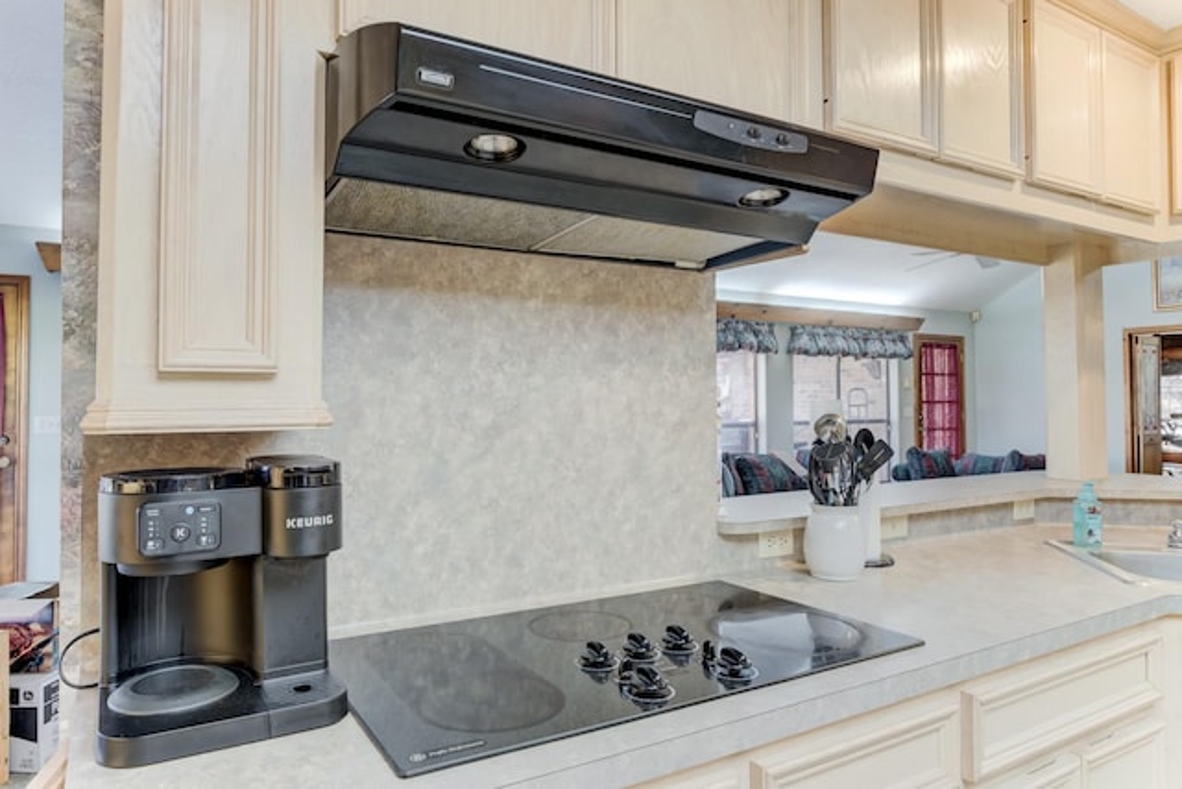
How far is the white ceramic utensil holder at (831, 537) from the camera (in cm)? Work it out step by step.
Endpoints: (834, 505), (834, 581)
Actual size ≈ 17.4 cm
Apparent size = 581 - 505 = 76 px
Focal length ≈ 720 px
Distance = focal length × actual size / apparent size = 720 × 17.4 / 76 = 164.8 cm
